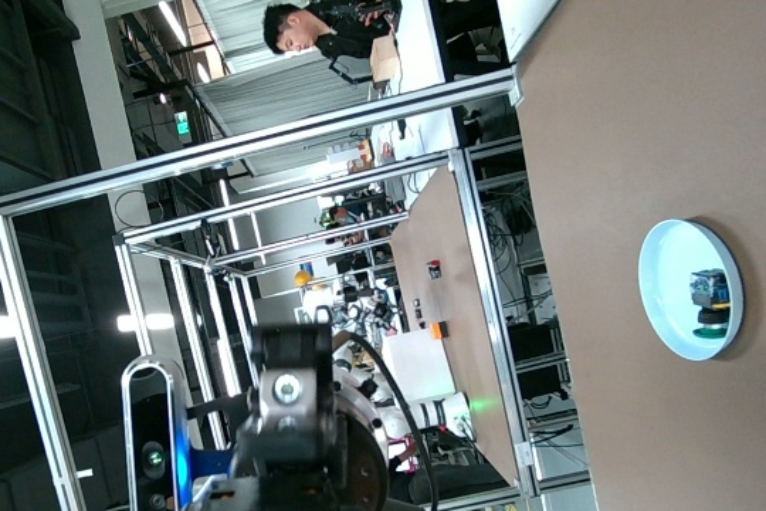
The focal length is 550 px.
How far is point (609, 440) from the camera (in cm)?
106.5
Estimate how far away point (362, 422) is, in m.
0.258
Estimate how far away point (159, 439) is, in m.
0.272
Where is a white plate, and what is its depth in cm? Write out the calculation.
Location: (678, 249)
Edge pixels: (668, 221), (713, 355)
Size in the image = sqrt((713 - 668)**2 + (355 - 221)**2) = 141 px
Actual size ~ 17.9 cm
Depth = focal length * actual size / size in the image = 550 * 17.9 / 141 = 69.8 cm
